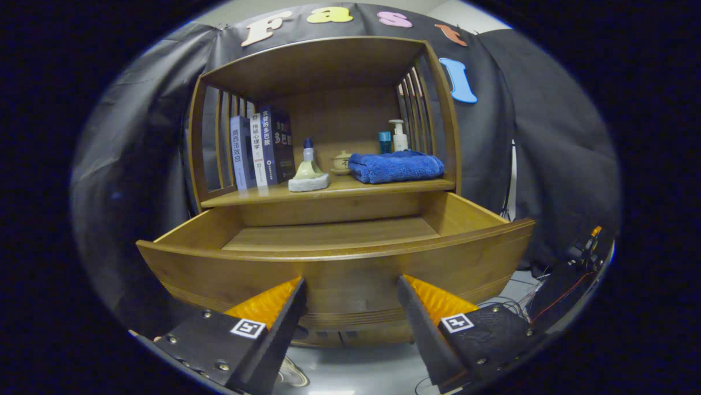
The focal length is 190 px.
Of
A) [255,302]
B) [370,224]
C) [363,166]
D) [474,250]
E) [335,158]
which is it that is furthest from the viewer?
[335,158]

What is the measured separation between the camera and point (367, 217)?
439mm

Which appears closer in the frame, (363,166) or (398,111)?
(363,166)

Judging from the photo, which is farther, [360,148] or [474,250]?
[360,148]

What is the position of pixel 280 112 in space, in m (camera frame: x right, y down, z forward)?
(-0.219, -0.313, 0.516)

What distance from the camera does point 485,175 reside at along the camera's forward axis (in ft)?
2.350

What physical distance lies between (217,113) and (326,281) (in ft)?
1.720

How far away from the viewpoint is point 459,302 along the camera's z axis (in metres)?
0.083

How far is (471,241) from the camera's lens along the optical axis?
5.23 inches

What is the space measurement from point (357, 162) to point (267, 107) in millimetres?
326

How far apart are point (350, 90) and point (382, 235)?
57.8 cm

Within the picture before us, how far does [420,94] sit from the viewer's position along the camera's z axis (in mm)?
408

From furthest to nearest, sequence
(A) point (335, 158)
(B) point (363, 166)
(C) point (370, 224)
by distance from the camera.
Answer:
(A) point (335, 158) → (C) point (370, 224) → (B) point (363, 166)

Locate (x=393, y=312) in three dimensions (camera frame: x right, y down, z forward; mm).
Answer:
(40, 122, 141)

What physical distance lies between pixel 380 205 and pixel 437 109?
1.885 ft

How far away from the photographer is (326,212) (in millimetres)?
431

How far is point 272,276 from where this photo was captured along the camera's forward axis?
132 mm

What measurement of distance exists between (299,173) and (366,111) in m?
0.428

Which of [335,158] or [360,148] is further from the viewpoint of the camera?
[360,148]

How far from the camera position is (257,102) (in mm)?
564

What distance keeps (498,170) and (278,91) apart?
103.0 cm

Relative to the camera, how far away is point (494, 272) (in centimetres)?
14.4

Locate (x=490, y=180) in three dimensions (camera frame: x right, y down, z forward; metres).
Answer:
(0.674, -0.106, 0.723)
